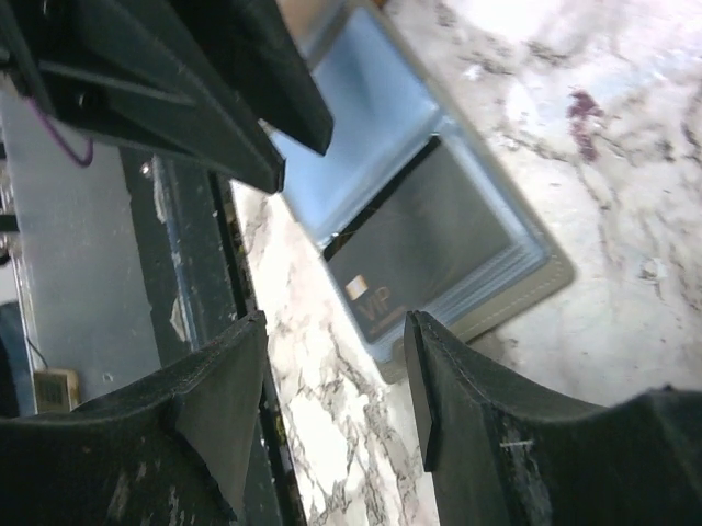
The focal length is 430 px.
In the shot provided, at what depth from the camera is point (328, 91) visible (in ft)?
0.683

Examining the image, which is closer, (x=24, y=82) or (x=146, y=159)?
(x=24, y=82)

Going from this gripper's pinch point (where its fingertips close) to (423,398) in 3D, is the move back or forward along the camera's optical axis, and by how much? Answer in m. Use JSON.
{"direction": "back", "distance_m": 0.022}

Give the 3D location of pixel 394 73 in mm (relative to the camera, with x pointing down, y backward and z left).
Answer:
(-83, -184, -17)

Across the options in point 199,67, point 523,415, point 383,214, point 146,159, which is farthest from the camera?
point 146,159

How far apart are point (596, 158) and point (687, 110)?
0.028 meters

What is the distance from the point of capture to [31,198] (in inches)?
23.33

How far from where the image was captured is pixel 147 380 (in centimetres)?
8.9

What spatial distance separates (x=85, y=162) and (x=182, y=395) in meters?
0.468

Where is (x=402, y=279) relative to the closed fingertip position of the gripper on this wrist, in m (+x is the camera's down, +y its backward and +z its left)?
(-0.013, -0.040, -0.027)

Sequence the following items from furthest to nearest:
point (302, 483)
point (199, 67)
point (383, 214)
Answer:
point (302, 483) > point (383, 214) > point (199, 67)

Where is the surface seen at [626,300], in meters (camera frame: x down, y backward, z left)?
(0.012, -0.147, -0.094)

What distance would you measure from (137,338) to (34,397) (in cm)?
35.3

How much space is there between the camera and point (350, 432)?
0.780 ft

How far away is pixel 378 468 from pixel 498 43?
20.8cm

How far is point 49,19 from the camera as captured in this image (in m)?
0.127

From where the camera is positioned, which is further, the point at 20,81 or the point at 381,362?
the point at 381,362

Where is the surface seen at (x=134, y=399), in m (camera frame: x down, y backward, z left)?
(0.024, -0.077, 0.040)

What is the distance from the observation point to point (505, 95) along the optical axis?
167mm

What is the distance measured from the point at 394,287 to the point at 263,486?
0.639ft

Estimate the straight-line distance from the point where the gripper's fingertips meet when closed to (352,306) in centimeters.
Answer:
6.0

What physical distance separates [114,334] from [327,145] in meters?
0.382

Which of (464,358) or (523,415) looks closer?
(523,415)

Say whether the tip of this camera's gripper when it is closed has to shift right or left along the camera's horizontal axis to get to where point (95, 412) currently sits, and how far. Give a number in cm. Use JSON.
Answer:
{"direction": "left", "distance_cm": 3.6}

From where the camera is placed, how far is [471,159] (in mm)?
168

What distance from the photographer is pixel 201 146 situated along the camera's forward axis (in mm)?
150

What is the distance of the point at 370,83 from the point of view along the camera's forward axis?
0.192 meters
